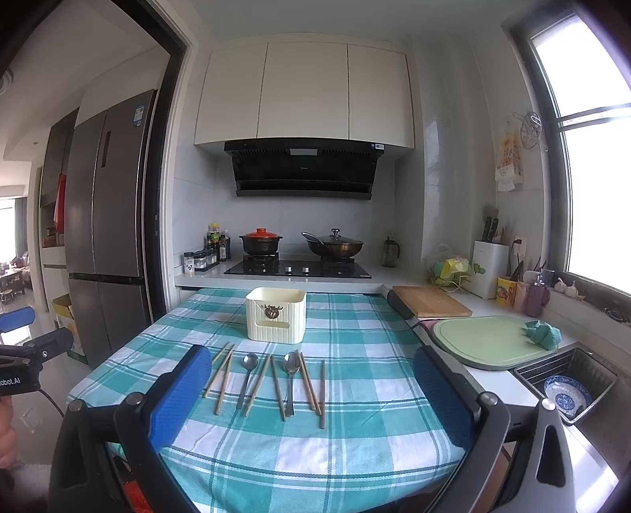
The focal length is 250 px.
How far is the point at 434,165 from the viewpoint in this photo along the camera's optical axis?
112.7 cm

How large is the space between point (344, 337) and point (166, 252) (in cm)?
90.8

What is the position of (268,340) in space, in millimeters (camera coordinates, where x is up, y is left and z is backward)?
(-238, 135, -658)

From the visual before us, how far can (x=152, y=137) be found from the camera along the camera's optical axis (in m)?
0.92

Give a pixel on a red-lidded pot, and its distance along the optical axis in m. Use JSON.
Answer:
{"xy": [260, 240], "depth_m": 1.324}

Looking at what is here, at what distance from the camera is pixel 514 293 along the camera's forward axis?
768 mm

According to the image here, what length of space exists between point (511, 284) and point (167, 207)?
1.58 m

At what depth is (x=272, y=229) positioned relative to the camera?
166.1cm

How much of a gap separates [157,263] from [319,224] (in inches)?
41.57

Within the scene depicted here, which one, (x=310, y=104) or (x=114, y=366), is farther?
(x=310, y=104)

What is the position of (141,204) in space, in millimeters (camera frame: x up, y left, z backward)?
(276, 860, -979)

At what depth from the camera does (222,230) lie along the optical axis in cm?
164.6

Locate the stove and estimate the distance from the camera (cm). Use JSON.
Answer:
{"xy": [299, 269], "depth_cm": 135.2}

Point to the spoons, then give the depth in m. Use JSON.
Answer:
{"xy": [247, 379], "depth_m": 0.476}

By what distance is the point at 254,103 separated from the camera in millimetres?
1171

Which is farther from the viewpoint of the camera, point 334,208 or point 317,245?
point 334,208

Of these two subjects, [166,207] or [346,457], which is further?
[166,207]

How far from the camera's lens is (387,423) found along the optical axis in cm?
35.0

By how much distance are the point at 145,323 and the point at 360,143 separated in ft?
5.04

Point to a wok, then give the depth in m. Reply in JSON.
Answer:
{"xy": [335, 247], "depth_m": 1.278}

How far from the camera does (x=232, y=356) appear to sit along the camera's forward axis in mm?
563
